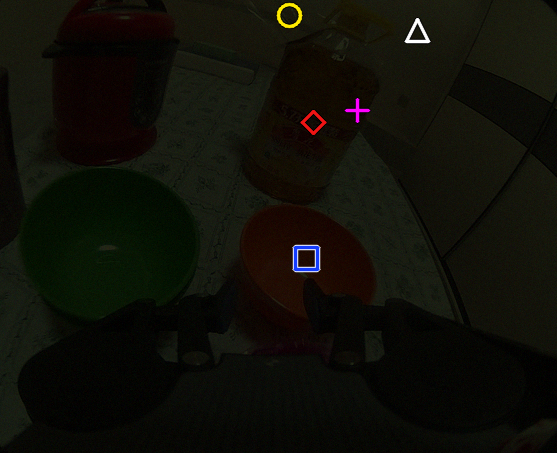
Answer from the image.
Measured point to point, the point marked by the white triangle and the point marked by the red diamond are 1.703 metres apart.
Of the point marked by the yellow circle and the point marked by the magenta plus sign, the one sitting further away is the point marked by the yellow circle.
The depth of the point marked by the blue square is 0.319 metres.
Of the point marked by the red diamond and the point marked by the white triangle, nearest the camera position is the point marked by the red diamond.
